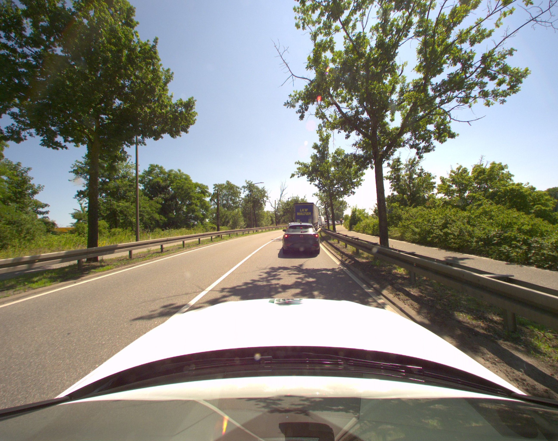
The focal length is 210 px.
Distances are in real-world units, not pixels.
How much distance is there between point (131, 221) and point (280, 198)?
26.8 metres

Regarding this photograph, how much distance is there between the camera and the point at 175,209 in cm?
3346

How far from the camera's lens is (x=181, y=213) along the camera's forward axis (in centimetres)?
3396

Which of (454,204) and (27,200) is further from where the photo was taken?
(27,200)

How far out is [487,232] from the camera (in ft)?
22.3

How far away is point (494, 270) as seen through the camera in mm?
5165

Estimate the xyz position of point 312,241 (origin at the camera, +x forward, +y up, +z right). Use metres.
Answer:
(8.86, -0.91, 1.26)

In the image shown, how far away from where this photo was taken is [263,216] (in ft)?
149

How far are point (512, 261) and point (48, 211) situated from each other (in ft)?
109

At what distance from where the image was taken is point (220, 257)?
9.14m

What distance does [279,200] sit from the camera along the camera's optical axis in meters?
43.8

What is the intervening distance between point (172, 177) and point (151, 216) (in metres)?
11.3

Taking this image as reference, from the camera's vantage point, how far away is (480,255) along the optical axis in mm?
6802

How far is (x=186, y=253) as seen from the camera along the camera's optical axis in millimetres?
10435

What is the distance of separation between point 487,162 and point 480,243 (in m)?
6.53

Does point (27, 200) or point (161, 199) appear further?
point (161, 199)

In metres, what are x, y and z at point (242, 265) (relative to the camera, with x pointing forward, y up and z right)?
(7.44, -1.63, -1.43)

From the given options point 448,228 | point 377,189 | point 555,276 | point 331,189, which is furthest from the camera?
point 331,189

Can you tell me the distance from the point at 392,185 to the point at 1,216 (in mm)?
31189

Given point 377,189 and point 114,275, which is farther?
point 377,189

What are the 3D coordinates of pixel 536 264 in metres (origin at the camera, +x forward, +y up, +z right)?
(5.25, -1.12, 6.37)

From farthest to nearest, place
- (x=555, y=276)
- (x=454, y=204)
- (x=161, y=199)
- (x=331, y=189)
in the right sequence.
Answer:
(x=161, y=199)
(x=331, y=189)
(x=454, y=204)
(x=555, y=276)

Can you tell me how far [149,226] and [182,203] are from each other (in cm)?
585
